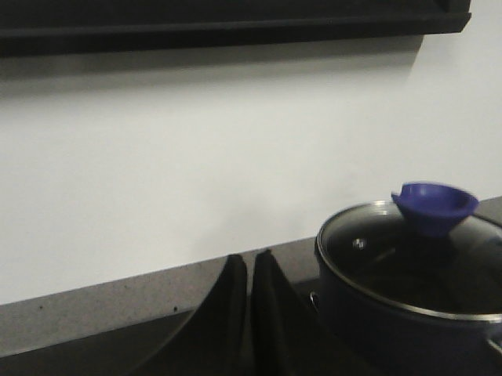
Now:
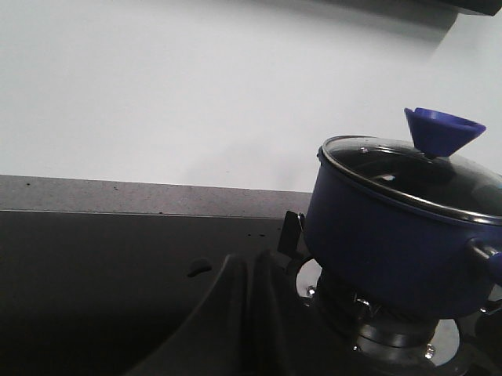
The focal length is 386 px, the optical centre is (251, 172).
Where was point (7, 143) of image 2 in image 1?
[12, 272]
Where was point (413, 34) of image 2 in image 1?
[385, 63]
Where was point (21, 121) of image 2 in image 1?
[21, 249]
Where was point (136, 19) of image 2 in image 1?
[110, 126]
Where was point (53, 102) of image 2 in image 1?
[47, 223]
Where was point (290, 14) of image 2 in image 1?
[259, 79]
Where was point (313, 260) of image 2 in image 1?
hidden
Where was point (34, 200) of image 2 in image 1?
[50, 326]
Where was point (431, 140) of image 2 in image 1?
[426, 226]
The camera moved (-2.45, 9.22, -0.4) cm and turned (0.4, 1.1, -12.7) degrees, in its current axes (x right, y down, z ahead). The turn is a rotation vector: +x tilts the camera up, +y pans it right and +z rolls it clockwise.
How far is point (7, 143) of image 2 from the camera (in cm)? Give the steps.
Match in image 1: (12, 272)
Lens distortion: small
Without the rotation = (12, 272) rotated by (-0.4, -1.1, 12.7) degrees = (-15, 220)
Disparity in y = 220 - 143 = 77 px
Pixels from centre = 220 - 172 = 48 px
Depth = (focal length * move down - pixels from centre * move ahead) / disparity = (386 * 9.22 - 48 * (-0.4)) / 77 = (3558.92 - (-19.2)) / 77 = 3578.12 / 77 = 46.5 cm
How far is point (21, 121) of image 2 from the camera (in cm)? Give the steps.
Match in image 1: (21, 249)
Lens distortion: small
Without the rotation = (21, 249) rotated by (-0.4, -1.1, 12.7) degrees = (-1, 199)
Disparity in y = 199 - 121 = 78 px
Pixels from centre = 199 - 172 = 27 px
Depth = (focal length * move down - pixels from centre * move ahead) / disparity = (386 * 9.22 - 27 * (-0.4)) / 78 = (3558.92 - (-10.8)) / 78 = 3569.72 / 78 = 45.8 cm
